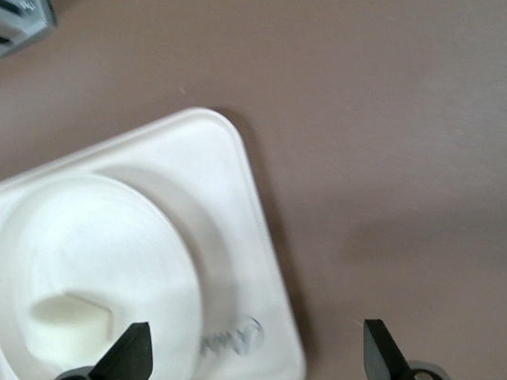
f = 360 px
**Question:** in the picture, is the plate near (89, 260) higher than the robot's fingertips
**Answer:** Yes.

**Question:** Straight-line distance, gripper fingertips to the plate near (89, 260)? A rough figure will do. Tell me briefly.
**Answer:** Approximately 198 mm.

